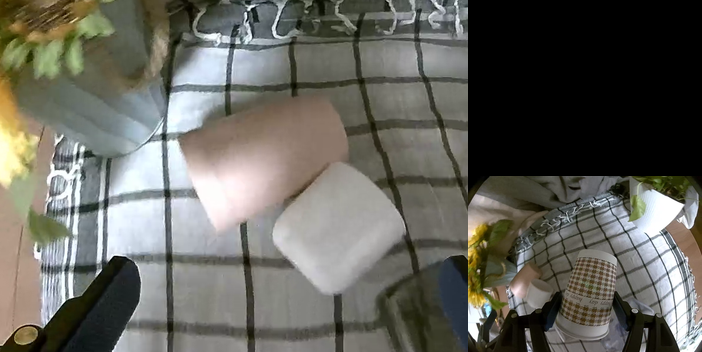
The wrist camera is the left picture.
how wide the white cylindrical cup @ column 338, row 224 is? Looks like 2.6 in.
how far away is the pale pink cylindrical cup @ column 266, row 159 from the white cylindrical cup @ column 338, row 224 The distance is about 2.4 in.
